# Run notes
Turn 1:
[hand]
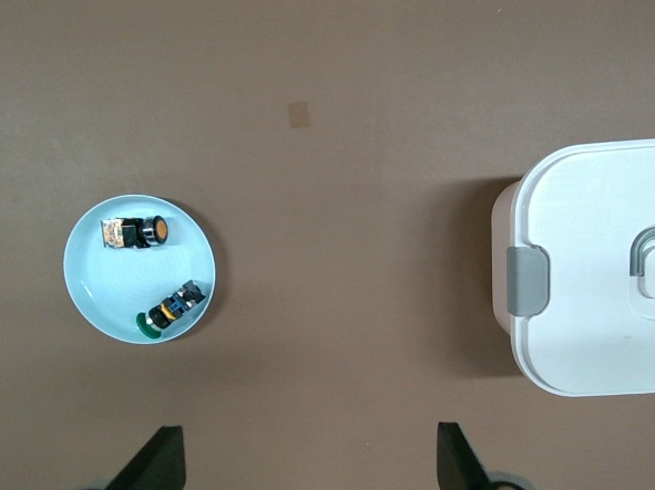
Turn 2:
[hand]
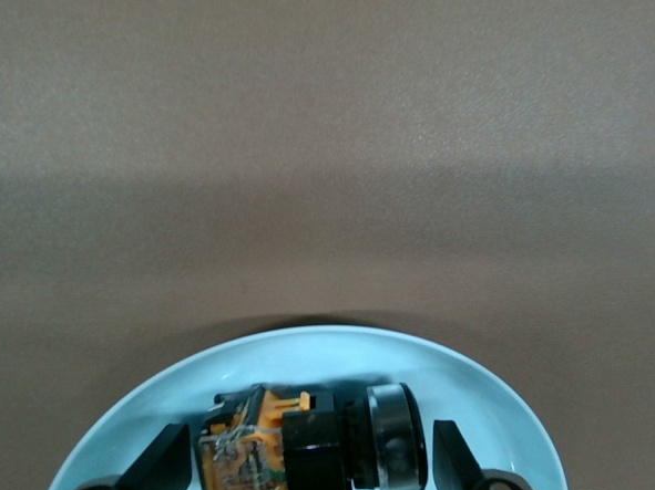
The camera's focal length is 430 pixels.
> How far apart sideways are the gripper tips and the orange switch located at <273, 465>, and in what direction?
0.9 cm left
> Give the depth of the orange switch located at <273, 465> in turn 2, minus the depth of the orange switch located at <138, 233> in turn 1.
-38.0 cm
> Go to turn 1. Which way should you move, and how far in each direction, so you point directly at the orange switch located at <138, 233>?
22.8 cm left, 7.6 cm up
